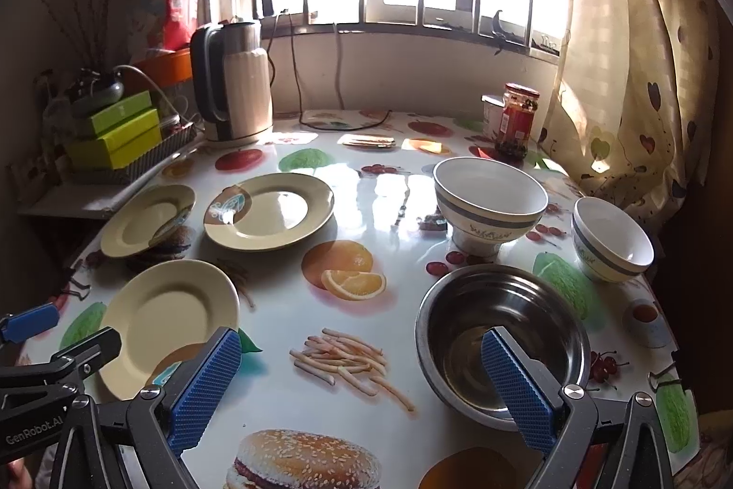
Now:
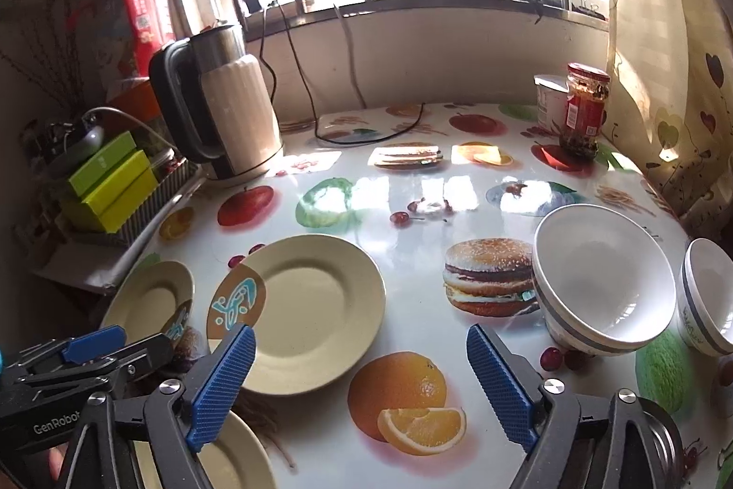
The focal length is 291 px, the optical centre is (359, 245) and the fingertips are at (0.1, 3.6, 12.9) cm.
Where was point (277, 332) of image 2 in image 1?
[256, 223]
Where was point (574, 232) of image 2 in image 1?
[470, 171]
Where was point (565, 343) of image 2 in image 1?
[468, 247]
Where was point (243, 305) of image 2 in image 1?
[234, 209]
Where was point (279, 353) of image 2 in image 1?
[255, 234]
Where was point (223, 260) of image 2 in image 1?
[218, 188]
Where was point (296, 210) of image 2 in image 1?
[279, 165]
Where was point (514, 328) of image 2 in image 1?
[427, 237]
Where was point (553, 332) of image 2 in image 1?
[456, 237]
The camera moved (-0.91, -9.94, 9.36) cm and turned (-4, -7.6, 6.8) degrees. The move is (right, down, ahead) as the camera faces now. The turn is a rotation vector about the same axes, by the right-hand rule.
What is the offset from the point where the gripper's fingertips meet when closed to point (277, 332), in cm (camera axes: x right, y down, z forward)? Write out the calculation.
In image 1: (256, 223)
Lens distortion: small
With the camera's turn undone = (256, 223) rotated by (4, 7.6, -6.8) degrees = (294, 213)
Disparity in y = 213 − 332 = -119 px
Pixels from centre = 213 − 245 = -32 px
Depth = (focal length × move down − pixels from centre × move ahead) ÷ disparity = (291 × (-9.94) − (-32) × 9.36) ÷ (-119) = (-2892.54 − (-299.52)) ÷ (-119) = -2593.02 ÷ (-119) = 21.8 cm
Right of the camera ≈ -6.5 cm
Down from the camera ≈ 7.0 cm
Offset = (right, down, depth) − fingertips = (-6.5, 7.0, 21.8) − (0.1, 3.6, 12.9) = (-6.6, 3.4, 8.9) cm
Would closing now pinch that exact spot? no
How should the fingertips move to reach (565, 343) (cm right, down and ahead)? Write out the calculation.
In image 1: (468, 247)
Lens distortion: too large to triangulate
Depth by eye ≈ 15.9 cm
Right of the camera ≈ 14.6 cm
Down from the camera ≈ 7.0 cm
Offset = (right, down, depth) − fingertips = (14.6, 7.0, 15.9) − (0.1, 3.6, 12.9) = (14.5, 3.4, 3.0) cm
Would closing now pinch that exact spot? no
